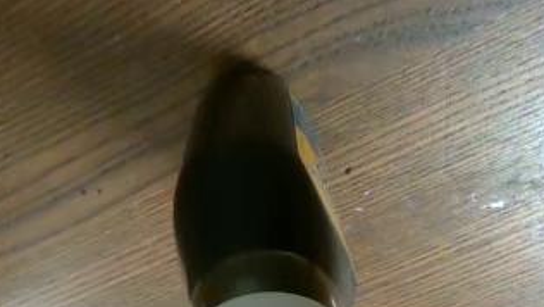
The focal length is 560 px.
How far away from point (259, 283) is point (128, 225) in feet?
0.376

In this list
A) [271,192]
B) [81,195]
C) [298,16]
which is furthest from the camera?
[81,195]

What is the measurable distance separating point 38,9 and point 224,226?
9.9 cm

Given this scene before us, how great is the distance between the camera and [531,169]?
187 mm

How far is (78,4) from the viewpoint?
0.519ft

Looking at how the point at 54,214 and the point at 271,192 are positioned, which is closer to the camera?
the point at 271,192

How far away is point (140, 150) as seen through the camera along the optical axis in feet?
0.585

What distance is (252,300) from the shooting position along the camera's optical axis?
0.082 m

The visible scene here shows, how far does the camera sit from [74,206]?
18.6cm

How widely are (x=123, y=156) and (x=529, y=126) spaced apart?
12.9cm

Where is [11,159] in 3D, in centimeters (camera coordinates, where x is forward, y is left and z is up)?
(17.7, 8.6, -0.2)

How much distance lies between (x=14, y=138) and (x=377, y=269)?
0.132 m

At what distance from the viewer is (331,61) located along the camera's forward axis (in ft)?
0.554

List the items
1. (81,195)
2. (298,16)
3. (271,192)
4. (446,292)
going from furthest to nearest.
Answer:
(446,292) > (81,195) > (298,16) > (271,192)

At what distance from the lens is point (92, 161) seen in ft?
0.587

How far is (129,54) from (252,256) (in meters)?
0.095

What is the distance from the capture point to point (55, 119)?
172 millimetres

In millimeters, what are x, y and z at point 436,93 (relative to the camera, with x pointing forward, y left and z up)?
(175, -50, 18)

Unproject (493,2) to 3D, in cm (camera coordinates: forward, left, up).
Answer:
(16.4, -6.2, 4.3)

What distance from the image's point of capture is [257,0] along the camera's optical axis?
16.0 centimetres

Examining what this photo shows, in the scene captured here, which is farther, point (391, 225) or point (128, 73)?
point (391, 225)

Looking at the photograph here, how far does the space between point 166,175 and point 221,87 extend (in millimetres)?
39
